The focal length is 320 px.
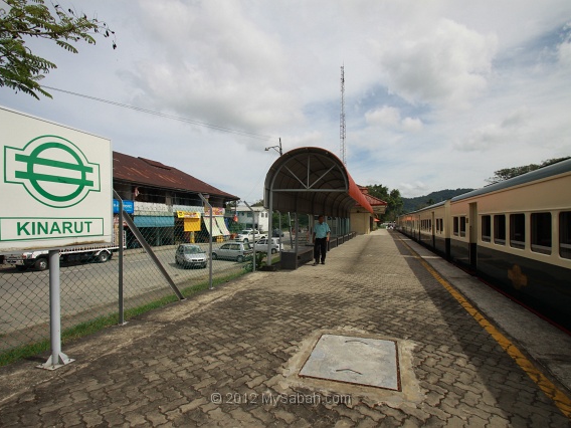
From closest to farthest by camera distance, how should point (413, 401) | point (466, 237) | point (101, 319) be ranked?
point (413, 401), point (101, 319), point (466, 237)

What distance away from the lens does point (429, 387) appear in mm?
2886

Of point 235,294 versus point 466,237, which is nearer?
point 235,294

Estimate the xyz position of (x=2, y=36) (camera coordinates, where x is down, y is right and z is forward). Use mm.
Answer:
(-1937, -3090, 3428)

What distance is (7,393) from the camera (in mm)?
2793

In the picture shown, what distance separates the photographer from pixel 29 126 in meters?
2.99

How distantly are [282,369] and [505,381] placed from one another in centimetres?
211

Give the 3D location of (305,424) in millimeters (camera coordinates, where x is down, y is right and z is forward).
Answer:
(1573, 146, 2367)

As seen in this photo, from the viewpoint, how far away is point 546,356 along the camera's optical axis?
357 cm

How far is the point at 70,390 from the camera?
2.84m

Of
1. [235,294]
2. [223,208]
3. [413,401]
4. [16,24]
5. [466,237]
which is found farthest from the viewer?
[223,208]

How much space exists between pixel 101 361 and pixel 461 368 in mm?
3804

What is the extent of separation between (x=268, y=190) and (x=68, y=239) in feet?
22.1

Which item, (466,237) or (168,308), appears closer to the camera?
(168,308)

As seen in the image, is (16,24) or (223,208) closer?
(16,24)

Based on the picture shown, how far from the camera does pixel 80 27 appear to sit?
361cm

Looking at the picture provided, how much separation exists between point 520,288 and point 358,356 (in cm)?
399

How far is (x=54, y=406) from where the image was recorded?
8.52 ft

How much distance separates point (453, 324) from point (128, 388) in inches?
169

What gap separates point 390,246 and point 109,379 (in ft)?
59.3

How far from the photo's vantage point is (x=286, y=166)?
9727 millimetres

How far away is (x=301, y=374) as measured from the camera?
3.09 m

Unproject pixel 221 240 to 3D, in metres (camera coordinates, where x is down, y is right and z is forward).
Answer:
(1.92, -4.60, 22.75)
